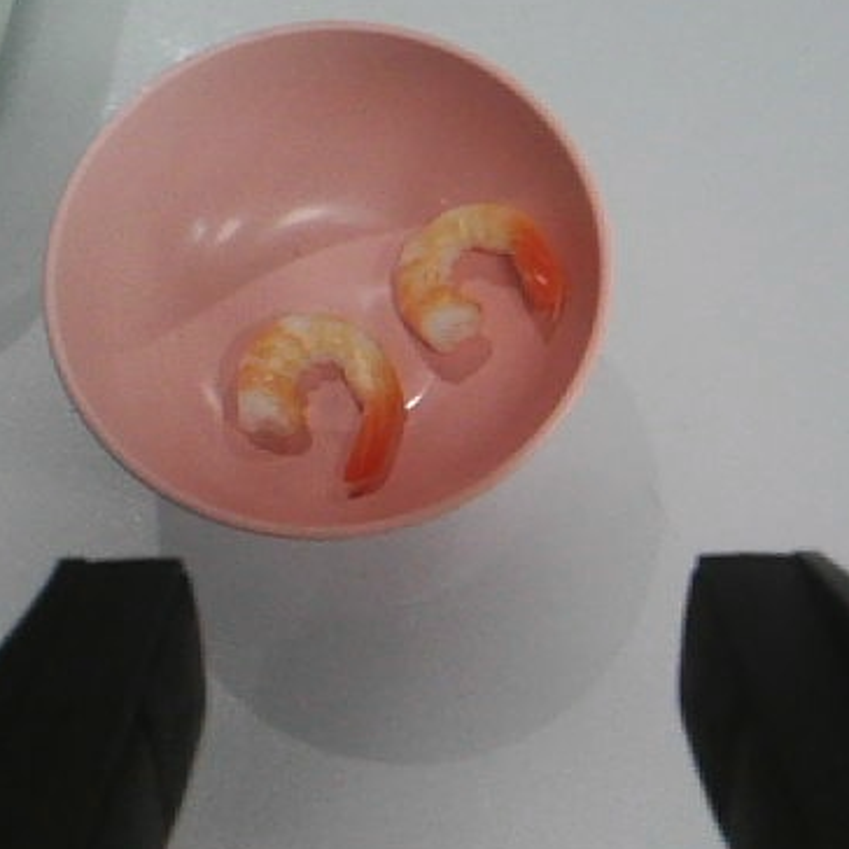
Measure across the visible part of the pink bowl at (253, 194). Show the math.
True size ≈ 13.4 cm
Edges: (135, 472), (520, 88)
Size in the image = √((520 − 135)² + (472 − 88)²) = 544 px
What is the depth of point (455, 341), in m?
0.316
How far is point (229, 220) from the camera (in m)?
0.321
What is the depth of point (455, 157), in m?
0.318
